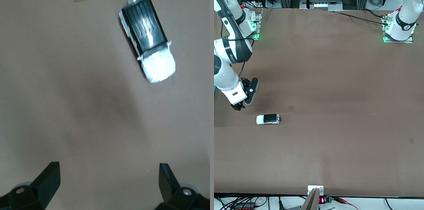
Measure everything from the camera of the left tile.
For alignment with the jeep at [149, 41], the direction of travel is right.
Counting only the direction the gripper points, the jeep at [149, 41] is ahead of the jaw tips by 4.4 inches.
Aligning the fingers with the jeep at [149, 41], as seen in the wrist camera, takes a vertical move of 5.7 inches up.
